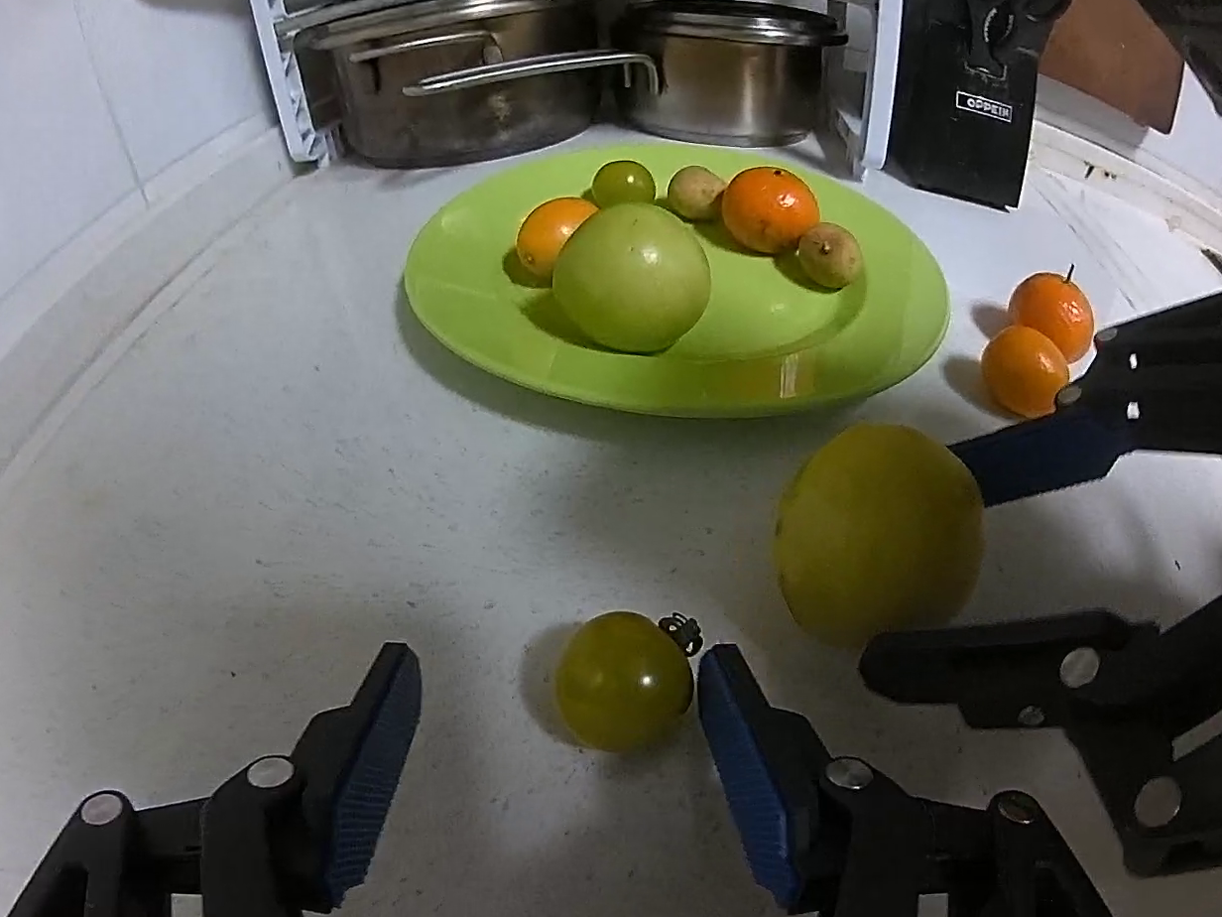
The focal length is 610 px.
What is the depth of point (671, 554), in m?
0.158
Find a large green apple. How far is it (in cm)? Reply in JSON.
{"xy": [631, 279], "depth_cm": 17.0}
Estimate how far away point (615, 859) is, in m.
0.111
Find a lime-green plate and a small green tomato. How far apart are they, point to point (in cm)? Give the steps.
Lime-green plate: pixel (864, 333), depth ≈ 19.1 cm
Small green tomato: pixel (623, 681), depth ≈ 11.3 cm
Difference in the image plane ≈ 13.3 cm
Depth difference = 19.1 − 11.3 = 7.8 cm
Straight-line distance = √(difference in the image plane² + depth difference²) = √(13.3² + 7.8²) = 15.4 cm
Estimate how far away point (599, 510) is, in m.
0.169
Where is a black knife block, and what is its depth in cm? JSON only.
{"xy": [978, 75], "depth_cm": 24.0}
